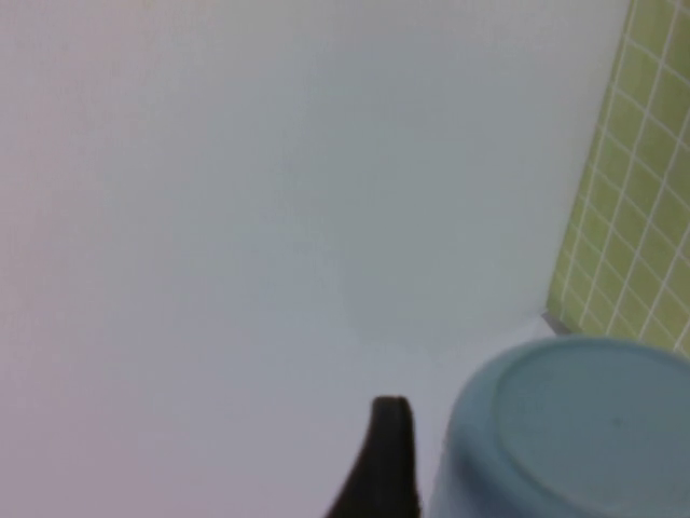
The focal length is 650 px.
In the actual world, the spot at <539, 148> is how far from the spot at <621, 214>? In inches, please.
4.0 in
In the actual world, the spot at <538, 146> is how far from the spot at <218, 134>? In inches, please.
11.9 in
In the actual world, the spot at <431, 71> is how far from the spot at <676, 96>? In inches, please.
7.5 in
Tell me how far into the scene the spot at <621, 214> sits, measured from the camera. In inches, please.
24.1 in
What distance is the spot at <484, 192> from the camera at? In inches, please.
23.9 in
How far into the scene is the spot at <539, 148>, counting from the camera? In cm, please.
59.3 cm
